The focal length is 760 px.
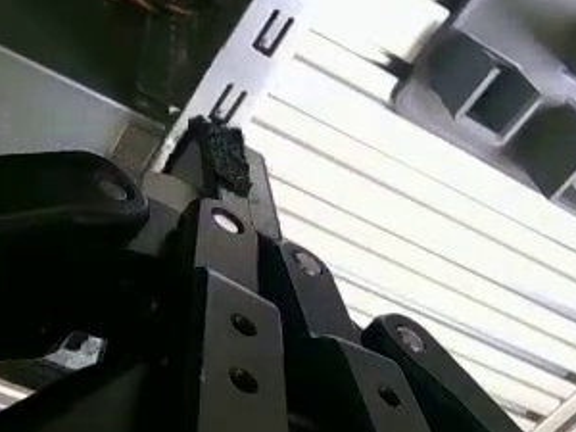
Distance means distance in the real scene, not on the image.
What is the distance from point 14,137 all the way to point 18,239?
12.8cm

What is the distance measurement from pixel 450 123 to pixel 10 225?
1.083 feet

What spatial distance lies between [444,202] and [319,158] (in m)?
0.077

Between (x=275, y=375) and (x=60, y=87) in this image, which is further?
(x=60, y=87)

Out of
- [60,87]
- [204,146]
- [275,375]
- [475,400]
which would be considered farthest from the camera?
[60,87]

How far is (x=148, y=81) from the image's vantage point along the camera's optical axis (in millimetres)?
227

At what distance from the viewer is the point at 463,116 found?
0.350 m

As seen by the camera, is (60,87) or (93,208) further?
(60,87)

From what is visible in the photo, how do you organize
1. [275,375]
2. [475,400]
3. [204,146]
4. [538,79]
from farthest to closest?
[538,79] > [204,146] > [475,400] > [275,375]

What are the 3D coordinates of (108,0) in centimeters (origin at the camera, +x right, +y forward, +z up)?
(-6.4, 26.5, 7.7)

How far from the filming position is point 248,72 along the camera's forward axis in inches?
7.46

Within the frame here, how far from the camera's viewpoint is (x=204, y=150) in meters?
0.149

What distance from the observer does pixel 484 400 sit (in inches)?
4.37

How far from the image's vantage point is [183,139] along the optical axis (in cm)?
15.7

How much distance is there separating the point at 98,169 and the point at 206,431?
2.01 inches

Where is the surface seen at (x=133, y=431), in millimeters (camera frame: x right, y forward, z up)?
(-16, 77, -22)

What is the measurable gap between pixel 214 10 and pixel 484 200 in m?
0.230

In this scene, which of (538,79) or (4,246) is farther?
(538,79)

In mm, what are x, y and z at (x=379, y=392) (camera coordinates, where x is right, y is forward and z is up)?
(11, 95, -21)

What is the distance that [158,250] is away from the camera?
0.362ft

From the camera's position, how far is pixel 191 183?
0.467 ft

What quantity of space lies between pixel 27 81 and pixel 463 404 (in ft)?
0.481

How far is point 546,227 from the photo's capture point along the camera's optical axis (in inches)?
17.61
